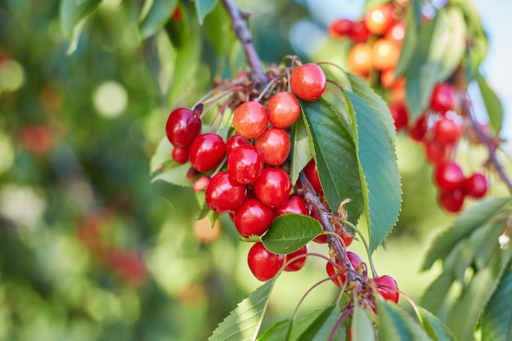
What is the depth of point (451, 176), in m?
1.06
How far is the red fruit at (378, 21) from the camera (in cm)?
101.8
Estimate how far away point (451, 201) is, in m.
1.08
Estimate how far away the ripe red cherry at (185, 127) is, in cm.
77.3
